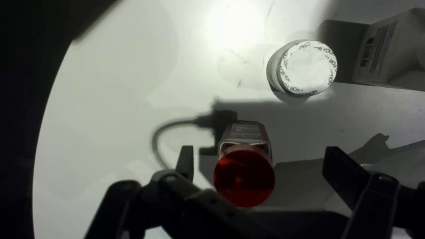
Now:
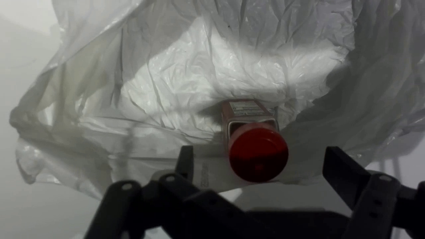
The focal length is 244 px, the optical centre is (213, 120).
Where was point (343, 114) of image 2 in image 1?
out of view
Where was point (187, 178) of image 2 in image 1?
on the gripper
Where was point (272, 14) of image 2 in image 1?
out of view
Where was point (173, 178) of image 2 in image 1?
on the gripper
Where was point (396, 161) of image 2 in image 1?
out of view
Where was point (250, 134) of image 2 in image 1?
moved
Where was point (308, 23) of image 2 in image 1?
out of view
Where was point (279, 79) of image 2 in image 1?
out of view
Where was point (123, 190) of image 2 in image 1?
on the gripper
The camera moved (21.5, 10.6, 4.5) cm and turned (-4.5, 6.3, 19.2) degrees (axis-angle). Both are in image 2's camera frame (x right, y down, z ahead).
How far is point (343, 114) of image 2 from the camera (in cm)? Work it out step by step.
Match in image 1: out of view, so can't triangulate
Estimated depth ≈ 26.6 cm
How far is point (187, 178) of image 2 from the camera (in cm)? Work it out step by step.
Match in image 1: it moves with the camera, so can't triangulate
Estimated depth ≈ 12.7 cm
